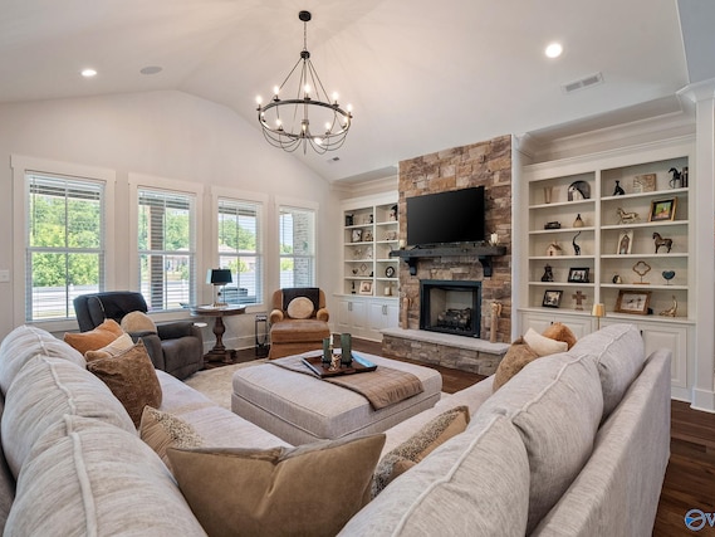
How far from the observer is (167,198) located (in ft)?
17.0

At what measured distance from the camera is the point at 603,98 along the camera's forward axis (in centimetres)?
387

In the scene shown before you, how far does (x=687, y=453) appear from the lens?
2639 mm

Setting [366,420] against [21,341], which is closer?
[21,341]

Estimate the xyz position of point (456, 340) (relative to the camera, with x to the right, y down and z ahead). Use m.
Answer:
(1.27, 0.91, 4.83)

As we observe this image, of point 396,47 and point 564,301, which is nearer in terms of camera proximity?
point 396,47

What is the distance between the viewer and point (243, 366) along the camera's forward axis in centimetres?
475

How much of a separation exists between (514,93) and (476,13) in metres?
1.05

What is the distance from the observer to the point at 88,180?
14.8 ft

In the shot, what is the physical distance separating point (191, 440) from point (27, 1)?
311 centimetres

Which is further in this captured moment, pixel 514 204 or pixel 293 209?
pixel 293 209

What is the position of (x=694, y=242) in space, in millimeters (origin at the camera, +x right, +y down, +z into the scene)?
(3289, -257, 3691)

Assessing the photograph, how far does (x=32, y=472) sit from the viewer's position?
71 cm

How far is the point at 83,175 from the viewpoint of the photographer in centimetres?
444

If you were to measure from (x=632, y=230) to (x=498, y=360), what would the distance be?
2.11 metres

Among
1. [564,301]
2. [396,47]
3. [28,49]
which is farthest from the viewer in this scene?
[564,301]

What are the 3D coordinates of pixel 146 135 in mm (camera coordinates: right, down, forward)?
(-2723, -1719, 4922)

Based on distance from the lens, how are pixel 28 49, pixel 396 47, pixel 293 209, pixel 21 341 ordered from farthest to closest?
1. pixel 293 209
2. pixel 396 47
3. pixel 28 49
4. pixel 21 341

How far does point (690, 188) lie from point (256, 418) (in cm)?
451

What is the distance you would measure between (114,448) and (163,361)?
342 cm

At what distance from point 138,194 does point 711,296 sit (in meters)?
6.24

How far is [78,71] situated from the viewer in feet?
12.2

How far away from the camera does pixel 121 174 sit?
474cm
